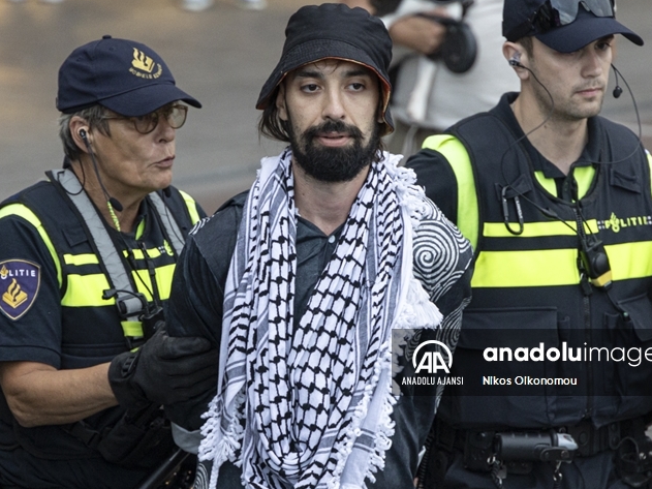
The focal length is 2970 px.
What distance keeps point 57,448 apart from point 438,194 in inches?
47.8

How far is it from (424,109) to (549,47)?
321 centimetres

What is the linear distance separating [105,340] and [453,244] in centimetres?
126

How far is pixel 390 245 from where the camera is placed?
6794 mm

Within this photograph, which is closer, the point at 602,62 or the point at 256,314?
the point at 256,314

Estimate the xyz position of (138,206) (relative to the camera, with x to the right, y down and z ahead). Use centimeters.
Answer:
(-53, -11, 840)

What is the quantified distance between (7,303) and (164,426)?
0.52 meters

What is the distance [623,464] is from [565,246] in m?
0.62

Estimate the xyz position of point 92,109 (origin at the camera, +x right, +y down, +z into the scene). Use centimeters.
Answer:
(-65, -38, 823)

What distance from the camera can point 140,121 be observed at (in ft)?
26.9

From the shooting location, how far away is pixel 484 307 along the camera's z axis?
793 cm

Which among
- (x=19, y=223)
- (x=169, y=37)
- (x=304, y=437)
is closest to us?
(x=304, y=437)

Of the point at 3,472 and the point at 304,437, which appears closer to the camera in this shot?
the point at 304,437

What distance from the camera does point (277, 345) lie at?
6.63 metres

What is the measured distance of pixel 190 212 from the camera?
8.77m

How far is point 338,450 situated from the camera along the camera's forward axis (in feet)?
21.5

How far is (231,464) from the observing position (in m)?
6.80

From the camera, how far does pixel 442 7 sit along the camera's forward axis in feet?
36.8

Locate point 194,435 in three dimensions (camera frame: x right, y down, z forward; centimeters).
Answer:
(-32, 47, 734)

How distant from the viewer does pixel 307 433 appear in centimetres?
660

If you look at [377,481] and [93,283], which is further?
[93,283]

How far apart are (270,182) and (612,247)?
4.34 ft

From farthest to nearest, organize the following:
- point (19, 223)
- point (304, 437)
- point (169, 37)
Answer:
point (169, 37)
point (19, 223)
point (304, 437)
